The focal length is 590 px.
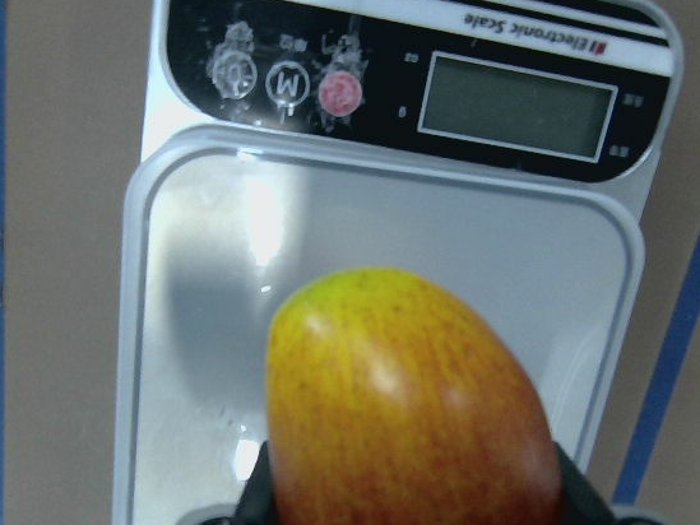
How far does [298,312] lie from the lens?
0.134 m

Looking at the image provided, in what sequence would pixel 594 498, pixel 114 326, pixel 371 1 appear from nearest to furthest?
pixel 594 498 → pixel 371 1 → pixel 114 326

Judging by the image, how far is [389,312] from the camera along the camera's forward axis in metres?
0.124

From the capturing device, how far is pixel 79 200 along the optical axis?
18.5 centimetres

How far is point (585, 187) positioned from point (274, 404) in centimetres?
11.2

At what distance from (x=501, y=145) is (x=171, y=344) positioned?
11.3 centimetres

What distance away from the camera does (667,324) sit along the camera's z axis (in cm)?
21.1

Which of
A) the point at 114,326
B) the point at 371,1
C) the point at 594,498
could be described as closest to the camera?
the point at 594,498

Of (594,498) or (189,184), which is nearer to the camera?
(594,498)

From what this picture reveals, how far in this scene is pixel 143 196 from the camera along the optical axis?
0.527ft

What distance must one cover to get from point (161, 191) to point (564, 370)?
0.435 ft

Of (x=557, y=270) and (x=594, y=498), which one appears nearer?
(x=594, y=498)

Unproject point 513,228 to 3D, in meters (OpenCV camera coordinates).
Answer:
(0.048, -0.010, 0.173)

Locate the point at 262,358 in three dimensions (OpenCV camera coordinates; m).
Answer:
(-0.026, 0.029, 0.176)

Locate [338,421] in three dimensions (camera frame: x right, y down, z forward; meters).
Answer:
(-0.002, 0.031, 0.116)

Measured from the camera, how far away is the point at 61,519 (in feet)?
0.685

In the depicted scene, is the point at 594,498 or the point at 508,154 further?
the point at 508,154

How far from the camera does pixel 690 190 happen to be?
20.0cm

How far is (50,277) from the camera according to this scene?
18.9 cm

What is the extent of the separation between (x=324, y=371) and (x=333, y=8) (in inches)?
3.90

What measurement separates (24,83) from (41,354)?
86 mm

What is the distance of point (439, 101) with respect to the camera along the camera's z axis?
0.552 feet
